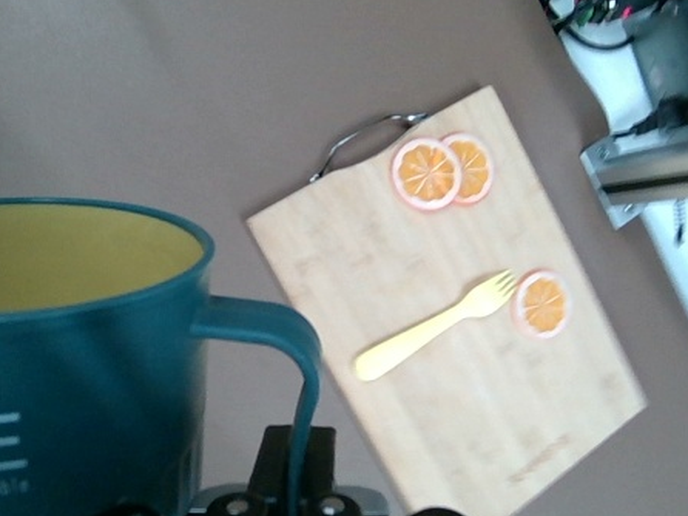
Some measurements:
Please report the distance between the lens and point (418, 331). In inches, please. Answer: 18.9
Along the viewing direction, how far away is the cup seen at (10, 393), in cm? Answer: 10.1
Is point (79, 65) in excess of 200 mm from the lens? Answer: Yes
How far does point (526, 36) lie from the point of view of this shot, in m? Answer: 0.535
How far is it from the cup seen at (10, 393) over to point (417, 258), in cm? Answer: 40.1
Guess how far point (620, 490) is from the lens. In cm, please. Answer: 57.0
